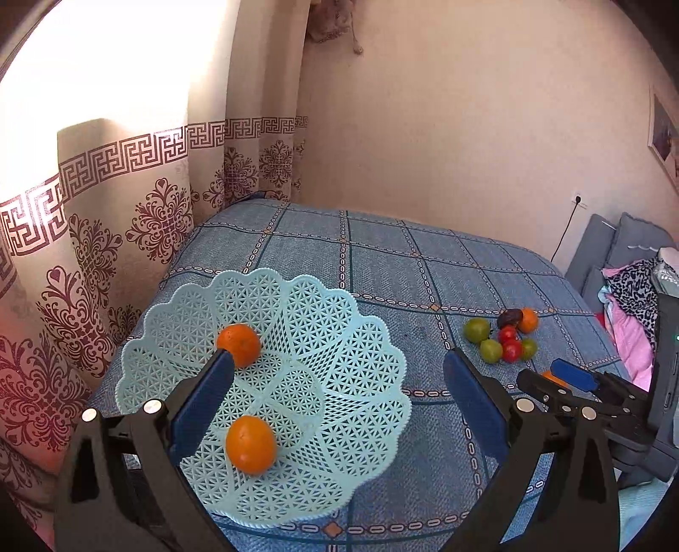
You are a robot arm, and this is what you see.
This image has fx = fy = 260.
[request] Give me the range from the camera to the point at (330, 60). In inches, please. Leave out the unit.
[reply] 31.2
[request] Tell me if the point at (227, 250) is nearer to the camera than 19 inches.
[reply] Yes.
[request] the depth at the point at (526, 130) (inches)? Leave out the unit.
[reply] 32.9
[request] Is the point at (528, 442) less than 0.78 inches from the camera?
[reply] No.
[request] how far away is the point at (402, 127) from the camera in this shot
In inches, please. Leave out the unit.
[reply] 36.9
